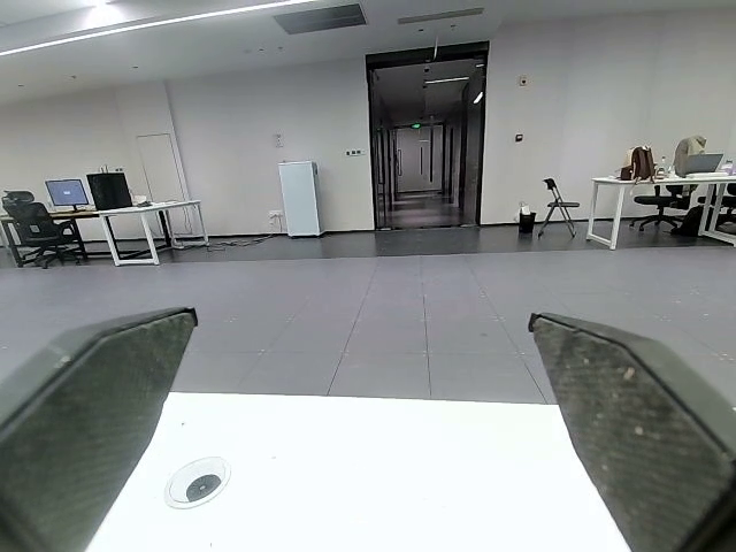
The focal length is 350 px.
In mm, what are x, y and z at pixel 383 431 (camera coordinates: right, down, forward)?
(19, 143, 368)

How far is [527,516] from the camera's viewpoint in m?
0.278

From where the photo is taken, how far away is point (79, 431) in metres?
0.060

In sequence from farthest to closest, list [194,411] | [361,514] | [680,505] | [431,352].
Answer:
1. [431,352]
2. [194,411]
3. [361,514]
4. [680,505]

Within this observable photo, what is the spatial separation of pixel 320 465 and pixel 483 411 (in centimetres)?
18.6

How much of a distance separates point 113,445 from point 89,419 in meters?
0.010

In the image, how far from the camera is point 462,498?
295 millimetres

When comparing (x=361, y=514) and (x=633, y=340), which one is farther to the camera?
(x=361, y=514)

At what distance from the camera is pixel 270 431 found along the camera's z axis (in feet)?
1.237

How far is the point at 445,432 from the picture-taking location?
1.185ft

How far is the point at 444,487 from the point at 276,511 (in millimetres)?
145

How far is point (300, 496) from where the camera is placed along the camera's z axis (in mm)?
307

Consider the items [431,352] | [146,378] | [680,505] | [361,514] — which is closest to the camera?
[680,505]

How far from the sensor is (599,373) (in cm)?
7.0

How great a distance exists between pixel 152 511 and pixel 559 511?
341mm

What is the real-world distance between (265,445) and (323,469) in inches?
2.80

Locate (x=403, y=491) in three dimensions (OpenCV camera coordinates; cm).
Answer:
(3.2, 17.0, 30.4)

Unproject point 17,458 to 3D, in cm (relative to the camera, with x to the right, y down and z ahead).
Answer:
(-5.0, 2.3, 4.9)

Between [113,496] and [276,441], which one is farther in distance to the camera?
[276,441]

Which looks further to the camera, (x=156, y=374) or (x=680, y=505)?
(x=156, y=374)

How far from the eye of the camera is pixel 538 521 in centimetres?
27.4

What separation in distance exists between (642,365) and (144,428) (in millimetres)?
102

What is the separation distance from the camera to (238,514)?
0.294m
